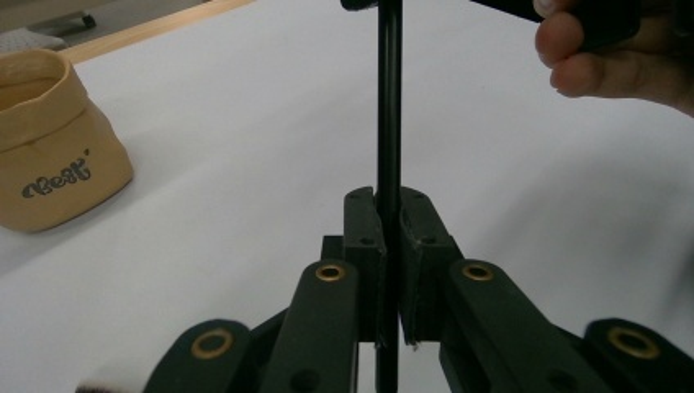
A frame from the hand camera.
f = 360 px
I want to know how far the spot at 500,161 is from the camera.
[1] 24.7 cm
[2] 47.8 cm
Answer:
[1]
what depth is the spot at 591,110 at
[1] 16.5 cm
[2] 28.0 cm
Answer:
[2]
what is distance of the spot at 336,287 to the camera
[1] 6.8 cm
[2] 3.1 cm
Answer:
[1]
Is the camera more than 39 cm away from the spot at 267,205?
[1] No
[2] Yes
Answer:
[1]
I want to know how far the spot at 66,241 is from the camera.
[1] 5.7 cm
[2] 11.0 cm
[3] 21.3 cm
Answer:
[3]
